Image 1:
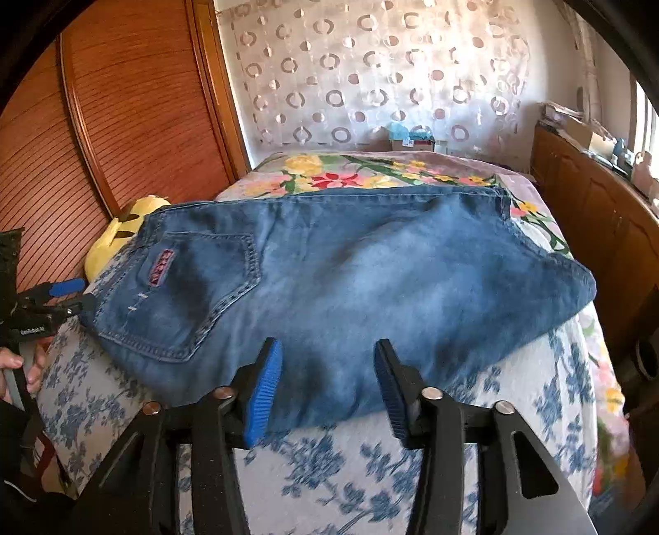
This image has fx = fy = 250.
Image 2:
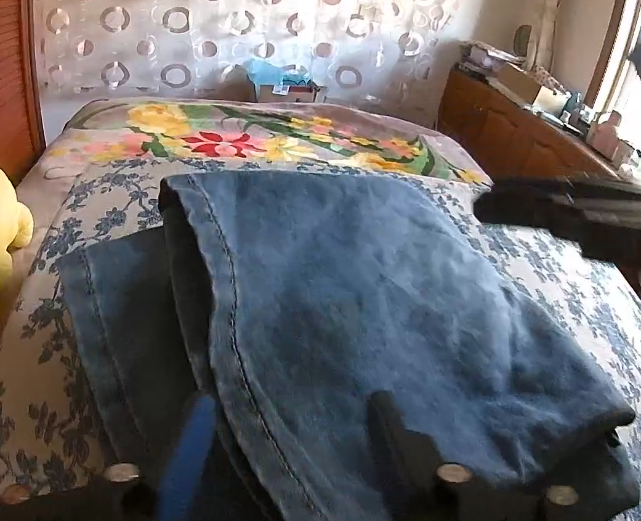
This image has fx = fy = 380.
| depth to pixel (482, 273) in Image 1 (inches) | 7.1 |
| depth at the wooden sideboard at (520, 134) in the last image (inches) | 63.0 |
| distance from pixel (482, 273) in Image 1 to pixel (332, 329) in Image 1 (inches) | 5.2 |
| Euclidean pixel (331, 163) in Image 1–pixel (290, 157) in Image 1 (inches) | 9.9 |
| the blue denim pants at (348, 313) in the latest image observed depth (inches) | 7.5 |
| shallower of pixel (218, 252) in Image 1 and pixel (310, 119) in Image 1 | pixel (218, 252) in Image 1 |
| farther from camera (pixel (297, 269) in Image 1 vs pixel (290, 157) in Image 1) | pixel (290, 157) in Image 1 |
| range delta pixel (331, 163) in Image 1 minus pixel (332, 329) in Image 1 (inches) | 37.1 |
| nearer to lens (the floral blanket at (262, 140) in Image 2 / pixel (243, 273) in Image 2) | pixel (243, 273) in Image 2 |
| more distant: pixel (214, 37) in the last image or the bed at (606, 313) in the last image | pixel (214, 37) in the last image |
